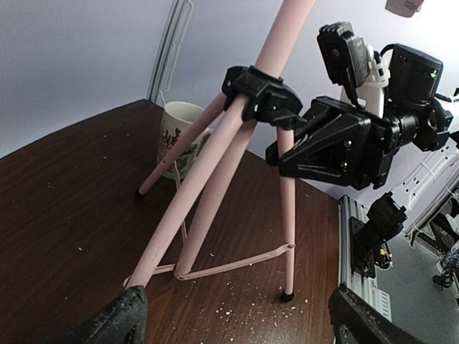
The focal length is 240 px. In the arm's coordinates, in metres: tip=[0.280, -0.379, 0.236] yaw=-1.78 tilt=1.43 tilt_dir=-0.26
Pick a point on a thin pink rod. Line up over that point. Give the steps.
Thin pink rod: pixel (217, 185)
Spot straight below the gripper: below the image
Error right in the image ≈ -0.010 m
Error up in the image ≈ 0.118 m
Image right, in the arm's axes = (cos(yaw), sin(yaw)) = (cos(-1.78), sin(-1.78)) = (-0.208, -0.978)
Image up, in the arm's axes = (-sin(yaw), cos(yaw)) = (0.978, -0.208)
Move = error right × image right + error up × image up = -0.010 × (-0.208, -0.978) + 0.118 × (0.978, -0.208) = (0.117, -0.015) m
New position = tip + move = (0.280, -0.379) + (0.117, -0.015) = (0.397, -0.394) m
Length of the move = √(0.117² + (-0.015)²) = 0.118 m
Already lined up (within 0.02 m)? 0.118 ≥ 0.02, so no
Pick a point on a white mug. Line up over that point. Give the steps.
White mug: pixel (171, 134)
Spot straight below the gripper: below the image
Error right in the image ≈ -0.092 m
Error up in the image ≈ 0.338 m
Image right, in the arm's axes = (cos(yaw), sin(yaw)) = (cos(-1.78), sin(-1.78)) = (-0.208, -0.978)
Image up, in the arm's axes = (-sin(yaw), cos(yaw)) = (0.978, -0.208)
Move = error right × image right + error up × image up = -0.092 × (-0.208, -0.978) + 0.338 × (0.978, -0.208) = (0.350, 0.020) m
New position = tip + move = (0.280, -0.379) + (0.350, 0.020) = (0.630, -0.359) m
Length of the move = √(0.350² + 0.020²) = 0.351 m
Already lined up (within 0.02 m)? 0.351 ≥ 0.02, so no
